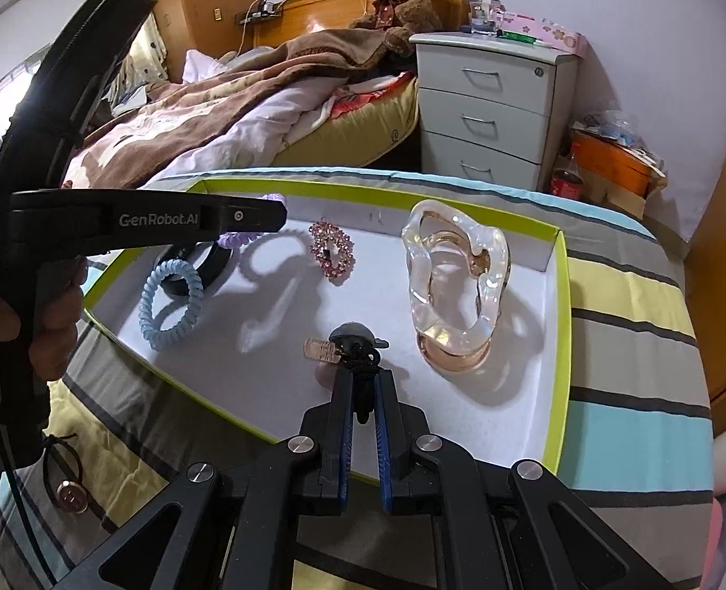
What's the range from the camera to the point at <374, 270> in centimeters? approximately 19.3 centimeters
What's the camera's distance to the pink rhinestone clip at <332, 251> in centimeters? approximately 20.2 centimeters
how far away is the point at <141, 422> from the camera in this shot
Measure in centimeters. approximately 14.0 centimeters
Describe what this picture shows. A gripper reaches into a shallow white box with a green rim that holds hair accessories and sits on a striped cloth, with an unmade bed and a grey drawer cabinet in the background.
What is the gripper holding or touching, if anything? It appears to be holding a small dark hair accessory between its tips.
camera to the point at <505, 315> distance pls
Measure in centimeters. approximately 16.3 centimeters
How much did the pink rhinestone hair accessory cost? The photo doesn't show its price, so I can't tell.
